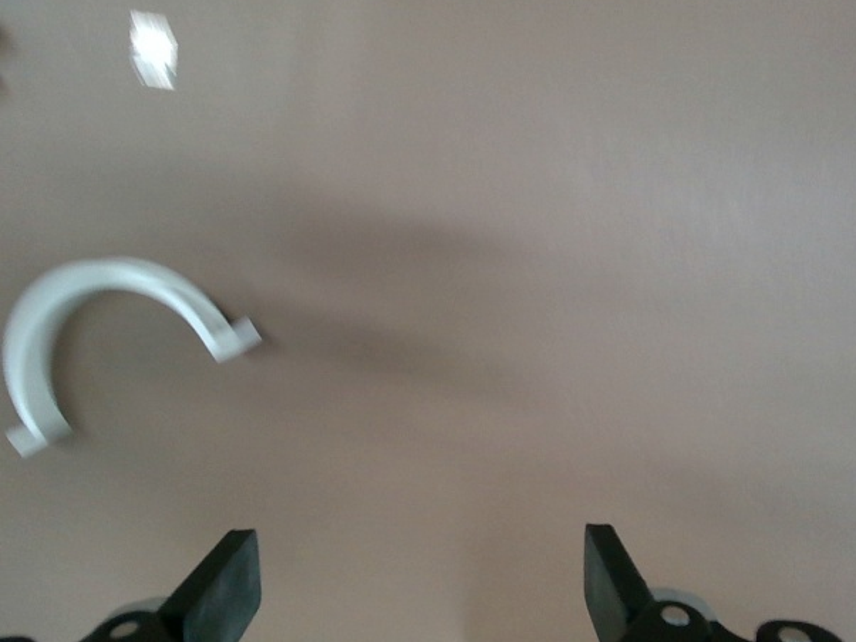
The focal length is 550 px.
[request] Where's the white curved clamp at pixel (46, 305) relative to the claw, left or right?
[reply] The answer is left.
[request] Given the wrist camera frame, should the end effector be moved up or down to point directly at the white curved clamp at pixel (46, 305)?
[reply] Direction: up.
[request] how much further does the gripper need to advance to be level with the white curved clamp at pixel (46, 305)
[reply] Approx. 22.7 centimeters.
